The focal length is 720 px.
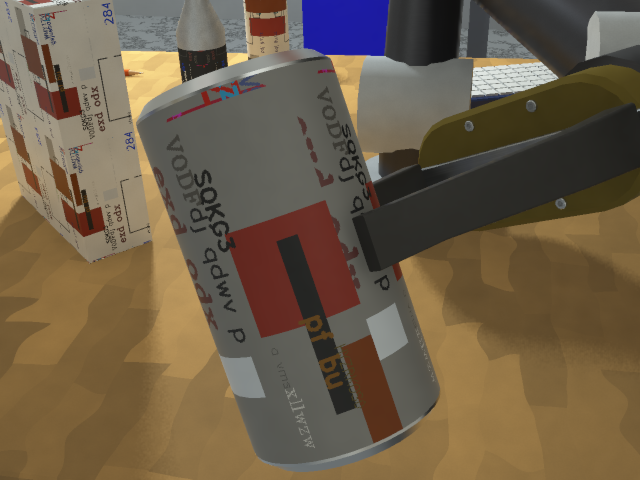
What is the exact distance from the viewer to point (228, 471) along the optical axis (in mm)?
406

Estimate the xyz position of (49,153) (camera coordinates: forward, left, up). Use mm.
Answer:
(593, 223, 71)

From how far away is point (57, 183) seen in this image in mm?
604

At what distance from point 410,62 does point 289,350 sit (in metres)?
0.445

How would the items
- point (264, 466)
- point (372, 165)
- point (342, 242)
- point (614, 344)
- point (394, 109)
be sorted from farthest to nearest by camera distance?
point (372, 165) > point (394, 109) > point (614, 344) > point (264, 466) > point (342, 242)

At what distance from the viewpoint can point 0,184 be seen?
29.66 inches

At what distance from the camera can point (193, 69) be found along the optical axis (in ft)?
2.694

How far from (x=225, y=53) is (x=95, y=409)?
500mm

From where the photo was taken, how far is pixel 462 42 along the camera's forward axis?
3930 millimetres

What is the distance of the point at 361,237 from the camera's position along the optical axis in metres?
0.211

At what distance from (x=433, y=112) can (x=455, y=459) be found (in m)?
0.294

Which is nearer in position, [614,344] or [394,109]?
[614,344]

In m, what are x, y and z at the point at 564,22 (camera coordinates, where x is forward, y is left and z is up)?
(0.430, -0.147, 0.130)

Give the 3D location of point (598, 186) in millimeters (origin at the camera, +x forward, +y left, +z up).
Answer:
(283, -110, 21)

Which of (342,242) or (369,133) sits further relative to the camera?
(369,133)

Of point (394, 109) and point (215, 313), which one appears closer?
point (215, 313)

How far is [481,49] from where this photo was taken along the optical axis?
11.167 feet

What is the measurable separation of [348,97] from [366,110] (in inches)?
14.52

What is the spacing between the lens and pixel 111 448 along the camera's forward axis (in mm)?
424

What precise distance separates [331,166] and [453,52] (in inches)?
17.46

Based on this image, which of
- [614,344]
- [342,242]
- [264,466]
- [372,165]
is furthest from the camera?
[372,165]

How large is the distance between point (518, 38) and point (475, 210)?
30.8cm

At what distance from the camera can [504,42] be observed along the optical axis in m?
3.905
